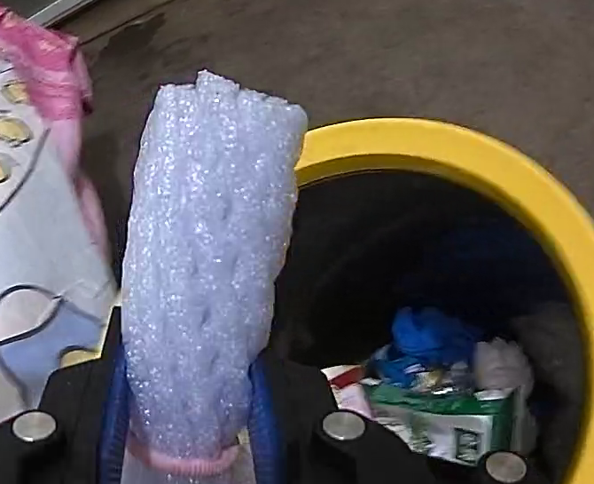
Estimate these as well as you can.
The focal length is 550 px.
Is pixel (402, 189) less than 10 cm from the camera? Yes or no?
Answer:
no
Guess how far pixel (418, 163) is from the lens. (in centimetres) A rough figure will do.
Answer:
It's about 27 cm away.
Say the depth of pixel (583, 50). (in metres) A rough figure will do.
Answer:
0.77 m, roughly.
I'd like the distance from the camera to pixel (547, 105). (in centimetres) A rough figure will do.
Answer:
77 cm.
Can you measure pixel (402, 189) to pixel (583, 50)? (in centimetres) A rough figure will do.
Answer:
Just about 69 cm.
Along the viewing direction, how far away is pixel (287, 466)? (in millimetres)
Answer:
That's 78 mm.
